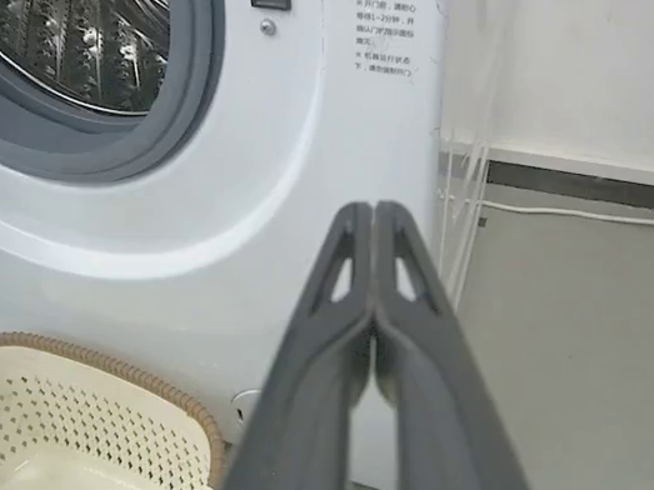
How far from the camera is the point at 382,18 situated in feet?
0.94

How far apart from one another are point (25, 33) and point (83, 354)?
0.963ft

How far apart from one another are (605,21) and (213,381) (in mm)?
636

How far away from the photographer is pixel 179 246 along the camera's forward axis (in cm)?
48.1

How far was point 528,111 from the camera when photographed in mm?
854

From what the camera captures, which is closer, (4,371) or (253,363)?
(253,363)

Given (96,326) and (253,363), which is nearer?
(253,363)

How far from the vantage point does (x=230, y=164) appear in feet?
1.34

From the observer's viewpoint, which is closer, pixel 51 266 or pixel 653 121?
pixel 51 266

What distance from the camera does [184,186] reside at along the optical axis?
44.2 centimetres

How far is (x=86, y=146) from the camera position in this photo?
463 millimetres

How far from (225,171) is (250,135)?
1.57 inches

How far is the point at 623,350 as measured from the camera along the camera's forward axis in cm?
71.6

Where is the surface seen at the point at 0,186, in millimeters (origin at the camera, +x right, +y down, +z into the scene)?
(-274, -50, 522)

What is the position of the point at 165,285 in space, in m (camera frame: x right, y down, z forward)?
(-0.126, 0.030, 0.489)

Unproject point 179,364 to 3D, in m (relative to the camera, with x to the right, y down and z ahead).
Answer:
(-0.131, 0.104, 0.562)

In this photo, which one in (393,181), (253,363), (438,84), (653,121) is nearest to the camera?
(438,84)

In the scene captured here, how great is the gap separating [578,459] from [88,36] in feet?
2.06

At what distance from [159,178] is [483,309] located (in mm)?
476

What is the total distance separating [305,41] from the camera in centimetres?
32.9

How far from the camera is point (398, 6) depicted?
28.0 cm

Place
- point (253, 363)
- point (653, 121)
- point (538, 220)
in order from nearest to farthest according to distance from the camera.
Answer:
point (253, 363) < point (653, 121) < point (538, 220)

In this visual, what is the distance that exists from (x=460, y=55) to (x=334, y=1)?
88mm
